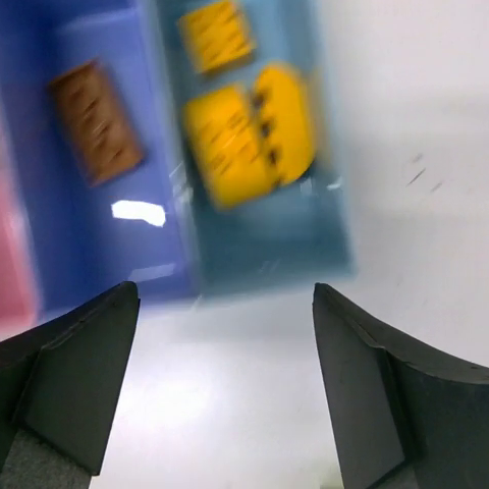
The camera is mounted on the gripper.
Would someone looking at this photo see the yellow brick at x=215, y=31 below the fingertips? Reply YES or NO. NO.
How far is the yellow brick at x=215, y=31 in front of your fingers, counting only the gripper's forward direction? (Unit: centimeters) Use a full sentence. The forward offset of the yellow brick at x=215, y=31 from the gripper's fingertips along the approach axis is 14.8 cm.
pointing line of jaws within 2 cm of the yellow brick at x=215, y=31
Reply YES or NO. NO.
